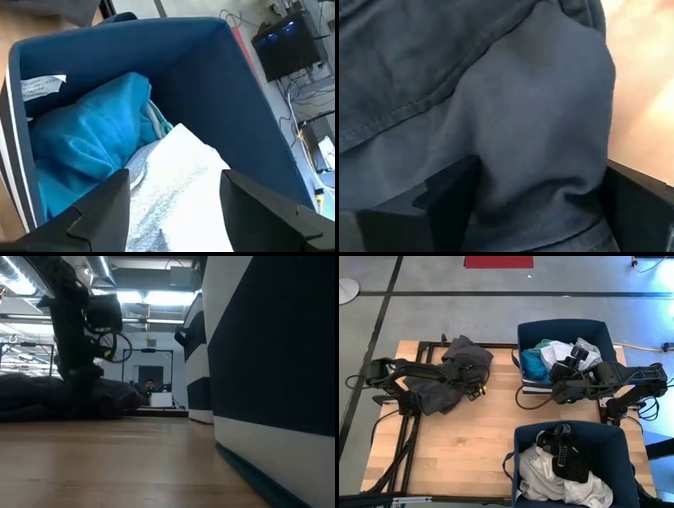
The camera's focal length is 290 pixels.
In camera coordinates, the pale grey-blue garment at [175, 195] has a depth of nine inches.
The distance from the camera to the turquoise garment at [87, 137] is ten inches.
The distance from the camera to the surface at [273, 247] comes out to three inches.
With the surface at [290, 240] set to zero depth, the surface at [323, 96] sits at one hundred thirty-two inches.
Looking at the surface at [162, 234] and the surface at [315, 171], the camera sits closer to the surface at [162, 234].
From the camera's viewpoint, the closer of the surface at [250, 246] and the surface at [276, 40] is the surface at [250, 246].
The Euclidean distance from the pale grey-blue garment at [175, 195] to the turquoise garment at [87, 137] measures four inches.
